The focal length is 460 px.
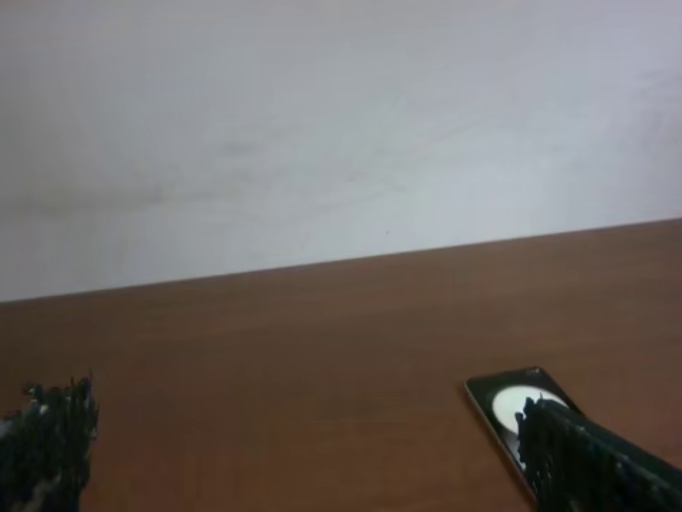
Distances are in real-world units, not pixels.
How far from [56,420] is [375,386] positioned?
35.5cm

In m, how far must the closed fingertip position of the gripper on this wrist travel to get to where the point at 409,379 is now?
0.338

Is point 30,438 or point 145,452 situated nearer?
point 30,438

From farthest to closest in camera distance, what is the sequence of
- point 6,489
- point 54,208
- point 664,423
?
point 54,208
point 664,423
point 6,489

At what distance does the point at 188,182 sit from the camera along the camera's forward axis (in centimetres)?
58.9

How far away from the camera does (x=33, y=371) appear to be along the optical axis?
18.41 inches

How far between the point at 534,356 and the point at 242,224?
38.9 centimetres

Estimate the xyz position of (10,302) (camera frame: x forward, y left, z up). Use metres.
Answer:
(0.623, 0.468, -0.065)

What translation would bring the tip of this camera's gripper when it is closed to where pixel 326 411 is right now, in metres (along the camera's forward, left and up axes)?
(0.294, 0.007, -0.097)

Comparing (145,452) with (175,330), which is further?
(175,330)

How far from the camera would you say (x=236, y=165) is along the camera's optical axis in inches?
23.18

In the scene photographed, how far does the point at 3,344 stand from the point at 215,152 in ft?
1.123

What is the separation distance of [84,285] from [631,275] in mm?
704

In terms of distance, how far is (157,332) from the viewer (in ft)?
1.714

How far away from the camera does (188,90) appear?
1.793 ft

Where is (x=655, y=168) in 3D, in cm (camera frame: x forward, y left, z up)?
(66.1, -43.7, 12.2)

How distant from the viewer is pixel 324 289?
0.584 metres

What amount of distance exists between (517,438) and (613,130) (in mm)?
486

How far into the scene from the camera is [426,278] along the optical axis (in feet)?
1.939

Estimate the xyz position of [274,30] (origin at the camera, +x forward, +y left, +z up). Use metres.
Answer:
(0.535, 0.078, 0.264)

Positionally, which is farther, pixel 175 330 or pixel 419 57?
pixel 419 57

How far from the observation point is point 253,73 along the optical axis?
54.9 centimetres

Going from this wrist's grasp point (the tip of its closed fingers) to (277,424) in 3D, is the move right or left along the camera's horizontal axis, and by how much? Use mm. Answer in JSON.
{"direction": "left", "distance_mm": 47}

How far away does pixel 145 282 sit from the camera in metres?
0.636

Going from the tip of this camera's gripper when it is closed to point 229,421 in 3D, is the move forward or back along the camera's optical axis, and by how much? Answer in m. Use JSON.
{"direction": "forward", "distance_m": 0.289}

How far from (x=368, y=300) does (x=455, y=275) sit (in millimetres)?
121

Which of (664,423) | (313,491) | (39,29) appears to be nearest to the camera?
(313,491)
